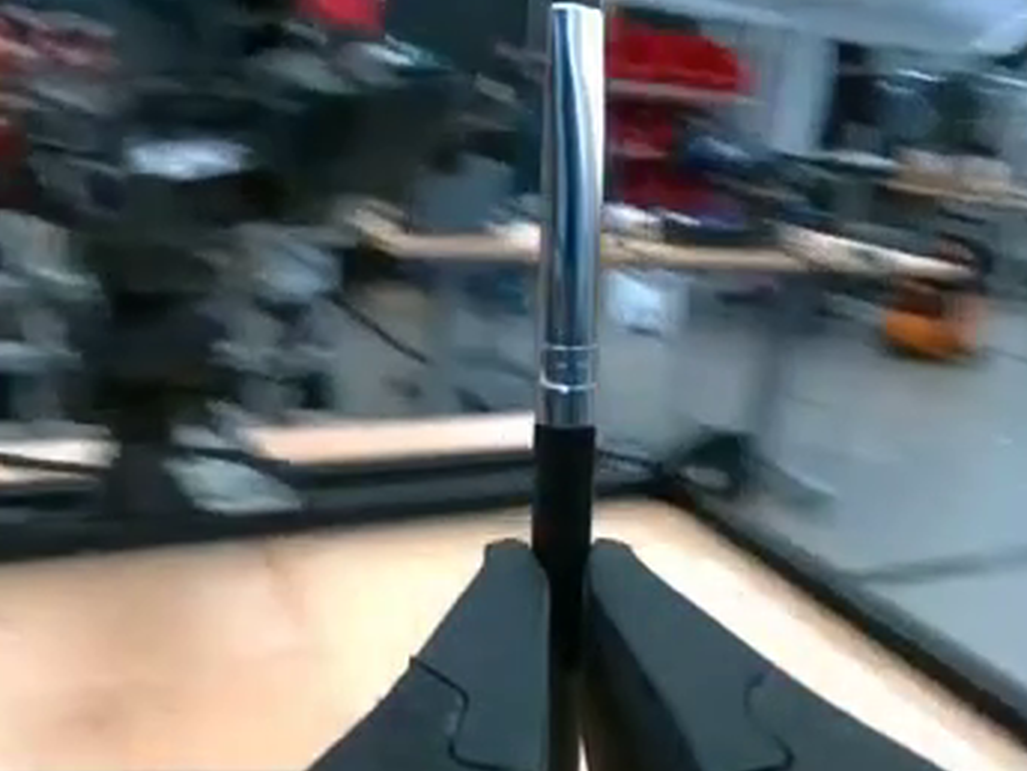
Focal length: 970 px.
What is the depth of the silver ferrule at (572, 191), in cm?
9.4
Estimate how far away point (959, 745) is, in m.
0.46
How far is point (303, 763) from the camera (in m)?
0.40
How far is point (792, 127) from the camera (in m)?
5.18
